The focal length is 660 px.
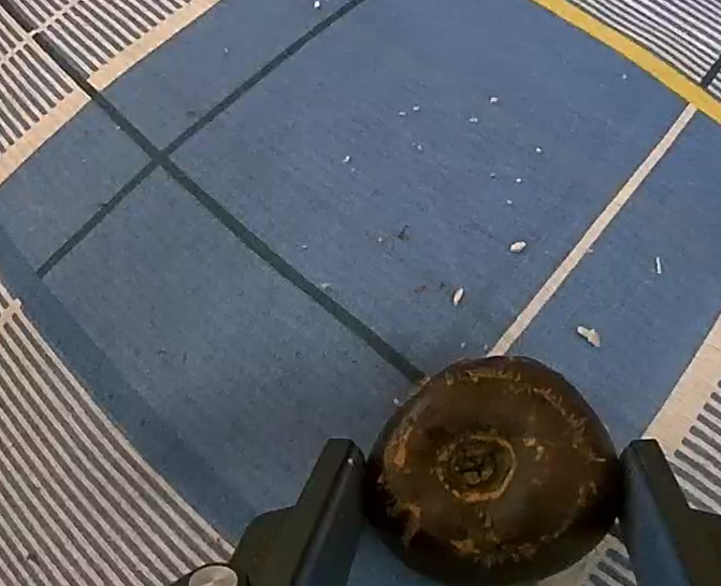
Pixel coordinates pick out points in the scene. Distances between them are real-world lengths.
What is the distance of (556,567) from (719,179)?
0.350 feet

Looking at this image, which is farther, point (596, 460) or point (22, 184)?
point (22, 184)

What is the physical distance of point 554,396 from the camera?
4.47 inches

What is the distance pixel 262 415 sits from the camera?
0.14 m

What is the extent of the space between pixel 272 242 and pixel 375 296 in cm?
2.8

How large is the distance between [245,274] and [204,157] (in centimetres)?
3.5

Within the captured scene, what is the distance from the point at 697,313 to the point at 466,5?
0.11 metres

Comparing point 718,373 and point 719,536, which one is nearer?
point 719,536

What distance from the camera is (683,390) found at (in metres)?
0.13

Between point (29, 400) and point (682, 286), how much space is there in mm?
155

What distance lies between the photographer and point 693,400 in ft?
0.42

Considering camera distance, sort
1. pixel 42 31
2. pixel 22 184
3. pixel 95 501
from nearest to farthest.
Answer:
1. pixel 95 501
2. pixel 22 184
3. pixel 42 31

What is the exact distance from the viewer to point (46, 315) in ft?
0.49

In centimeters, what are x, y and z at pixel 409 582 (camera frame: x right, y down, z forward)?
(0.8, 5.7, 12.1)

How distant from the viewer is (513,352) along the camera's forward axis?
138mm

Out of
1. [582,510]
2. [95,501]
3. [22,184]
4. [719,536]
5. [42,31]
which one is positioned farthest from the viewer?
[42,31]

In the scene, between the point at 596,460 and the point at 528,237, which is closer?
the point at 596,460

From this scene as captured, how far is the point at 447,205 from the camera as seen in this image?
0.502 ft

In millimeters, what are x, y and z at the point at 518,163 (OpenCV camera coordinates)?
(38, -32, 156)

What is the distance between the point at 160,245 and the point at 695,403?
0.420ft

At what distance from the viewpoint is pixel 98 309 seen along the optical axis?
148 millimetres

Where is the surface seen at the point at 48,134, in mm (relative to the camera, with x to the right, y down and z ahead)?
(-90, -43, 169)

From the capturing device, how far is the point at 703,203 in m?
0.15
